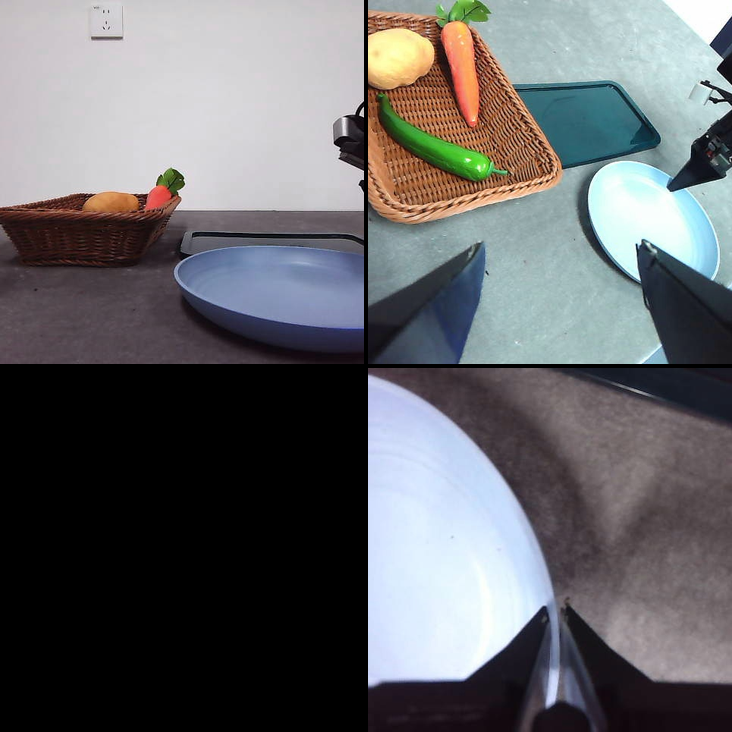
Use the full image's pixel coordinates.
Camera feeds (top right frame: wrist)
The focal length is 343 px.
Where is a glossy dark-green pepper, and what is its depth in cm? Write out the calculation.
Position in the image: (434, 148)
Opposite edges: (379, 113), (487, 177)
Span in pixels = √((487 - 379)² + (177 - 113)²) = 126 px
True span ≈ 13.5 cm
Depth = focal length × true span / span in pixels = 343 × 13.5 / 126 = 36.8 cm
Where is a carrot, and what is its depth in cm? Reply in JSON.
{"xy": [462, 64], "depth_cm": 43.4}
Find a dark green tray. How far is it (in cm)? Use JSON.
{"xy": [587, 121], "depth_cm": 56.2}
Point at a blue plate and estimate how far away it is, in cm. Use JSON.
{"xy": [647, 228], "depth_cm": 47.3}
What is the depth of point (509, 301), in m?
0.338
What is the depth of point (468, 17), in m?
0.456
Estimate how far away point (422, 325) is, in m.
0.083
